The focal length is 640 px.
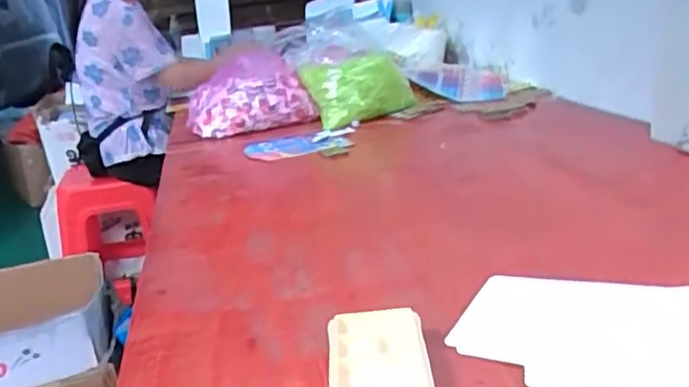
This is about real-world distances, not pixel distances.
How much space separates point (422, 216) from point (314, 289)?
0.199 meters

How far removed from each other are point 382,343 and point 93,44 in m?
1.641

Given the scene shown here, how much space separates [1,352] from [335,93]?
870mm

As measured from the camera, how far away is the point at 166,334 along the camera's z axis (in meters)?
0.642

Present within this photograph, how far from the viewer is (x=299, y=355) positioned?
576mm

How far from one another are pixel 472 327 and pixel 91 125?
1799mm

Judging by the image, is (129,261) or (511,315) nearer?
(511,315)

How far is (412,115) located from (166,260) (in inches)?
33.30

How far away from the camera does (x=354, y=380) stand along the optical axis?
0.484 metres

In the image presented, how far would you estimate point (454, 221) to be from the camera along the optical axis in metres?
0.808

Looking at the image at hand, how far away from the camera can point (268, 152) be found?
4.515 ft

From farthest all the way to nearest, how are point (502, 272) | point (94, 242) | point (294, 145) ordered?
point (94, 242)
point (294, 145)
point (502, 272)

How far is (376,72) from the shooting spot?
149.4cm

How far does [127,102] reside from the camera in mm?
1931

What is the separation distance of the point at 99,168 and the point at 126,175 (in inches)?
4.01

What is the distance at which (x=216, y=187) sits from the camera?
1146 millimetres

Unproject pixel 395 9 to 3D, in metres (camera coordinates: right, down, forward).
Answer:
(0.226, -0.810, 2.827)

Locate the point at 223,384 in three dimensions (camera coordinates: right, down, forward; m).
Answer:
(-0.105, 0.165, 0.557)

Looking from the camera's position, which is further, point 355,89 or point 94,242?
point 94,242

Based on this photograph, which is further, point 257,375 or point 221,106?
point 221,106

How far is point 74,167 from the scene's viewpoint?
2243 millimetres

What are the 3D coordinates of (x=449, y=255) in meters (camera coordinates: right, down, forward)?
(0.118, 0.070, 0.728)

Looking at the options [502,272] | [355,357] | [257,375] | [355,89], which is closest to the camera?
[355,357]
